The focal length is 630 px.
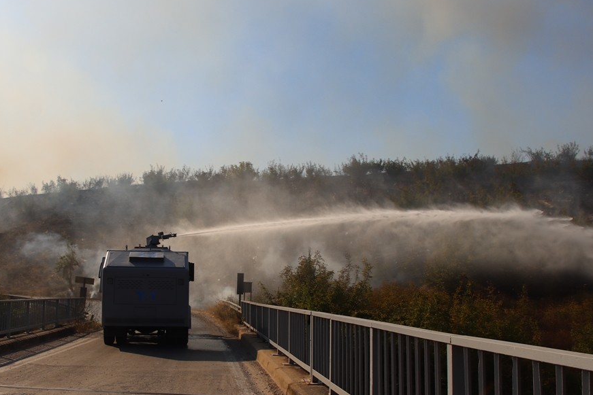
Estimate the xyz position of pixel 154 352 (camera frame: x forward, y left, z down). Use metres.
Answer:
(16.63, 3.81, 4.16)

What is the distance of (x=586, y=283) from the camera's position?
143 feet

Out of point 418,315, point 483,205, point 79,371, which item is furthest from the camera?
point 483,205

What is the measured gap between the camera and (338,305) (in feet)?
56.1

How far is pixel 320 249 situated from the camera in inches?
2255

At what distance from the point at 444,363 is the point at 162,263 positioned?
38.2 ft

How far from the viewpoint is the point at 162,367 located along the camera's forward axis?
43.5 feet

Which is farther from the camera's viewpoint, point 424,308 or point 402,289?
point 402,289

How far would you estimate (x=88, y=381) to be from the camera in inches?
418

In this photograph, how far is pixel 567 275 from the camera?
44.0 meters

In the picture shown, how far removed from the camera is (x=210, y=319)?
120 feet

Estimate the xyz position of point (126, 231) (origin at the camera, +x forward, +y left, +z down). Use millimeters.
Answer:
(76773, 20910, 4199)

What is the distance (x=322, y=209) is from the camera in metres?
76.6

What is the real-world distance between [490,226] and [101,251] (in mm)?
40568

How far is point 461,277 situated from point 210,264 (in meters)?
29.1

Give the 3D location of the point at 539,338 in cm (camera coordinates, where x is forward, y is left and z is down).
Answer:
(2347, -879, 515)

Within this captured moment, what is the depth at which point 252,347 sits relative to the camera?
1722cm

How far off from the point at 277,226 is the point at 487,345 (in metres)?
32.0

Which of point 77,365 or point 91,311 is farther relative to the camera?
point 91,311

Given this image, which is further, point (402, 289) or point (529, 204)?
point (529, 204)

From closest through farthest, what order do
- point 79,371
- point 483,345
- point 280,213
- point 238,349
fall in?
point 483,345, point 79,371, point 238,349, point 280,213

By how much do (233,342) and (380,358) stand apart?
15.4 metres

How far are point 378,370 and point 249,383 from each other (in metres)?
5.80
